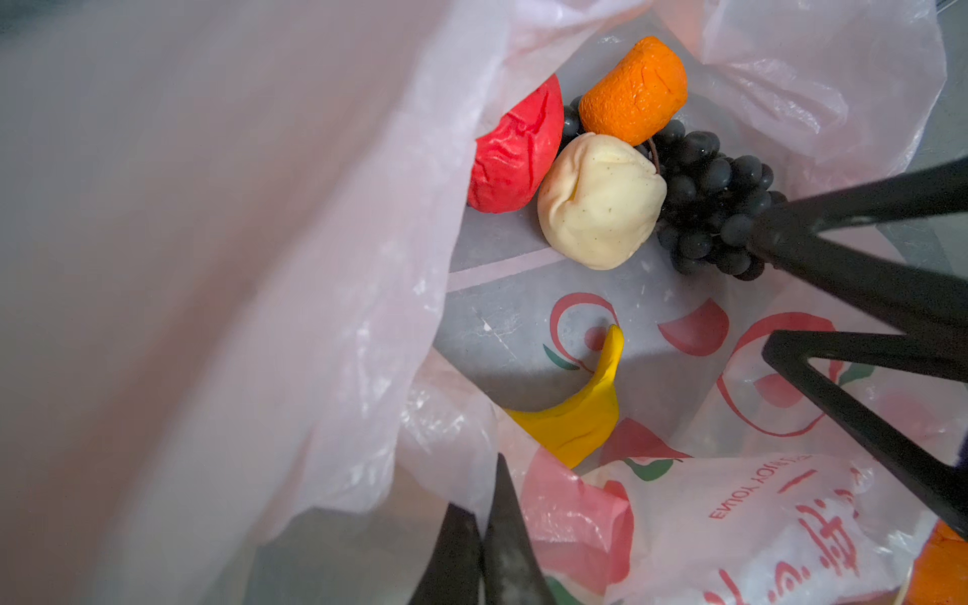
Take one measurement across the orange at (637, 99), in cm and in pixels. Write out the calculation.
Actual span ≈ 4.0 cm
Opposite edges: (610, 71), (664, 126)
Apparent span = √((664 − 610)² + (126 − 71)²) = 77 px
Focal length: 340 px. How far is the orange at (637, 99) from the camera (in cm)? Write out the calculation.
Depth = focal length × actual span / apparent span = 340 × 4.0 / 77 = 17.7 cm
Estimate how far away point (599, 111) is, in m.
0.18
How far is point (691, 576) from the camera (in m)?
0.10
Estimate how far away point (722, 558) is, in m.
0.11
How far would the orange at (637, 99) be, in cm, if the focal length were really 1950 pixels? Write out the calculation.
Depth = focal length × actual span / apparent span = 1950 × 4.0 / 77 = 101.3 cm
